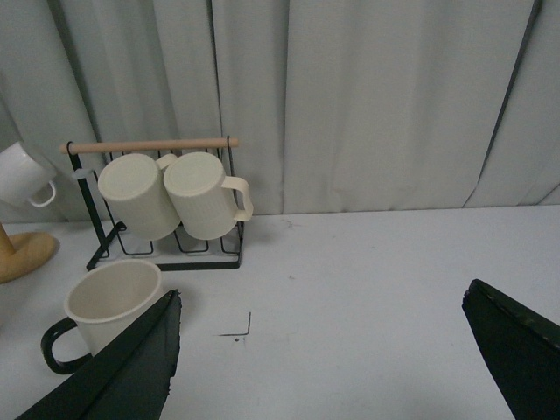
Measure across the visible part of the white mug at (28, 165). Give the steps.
True size ≈ 8.0 cm
Endpoints: (28, 145), (28, 200)
Size in pixels = 200 - 145 = 55 px
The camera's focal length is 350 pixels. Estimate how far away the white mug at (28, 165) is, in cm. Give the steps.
Distance from the camera = focal length · true size / size in pixels = 350 · 8.0 / 55 = 50.9 cm
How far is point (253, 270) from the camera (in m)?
0.516
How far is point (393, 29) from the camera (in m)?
0.461
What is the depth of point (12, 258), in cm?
53.4
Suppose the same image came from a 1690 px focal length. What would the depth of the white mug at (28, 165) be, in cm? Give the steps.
Distance from the camera = focal length · true size / size in pixels = 1690 · 8.0 / 55 = 245.8 cm
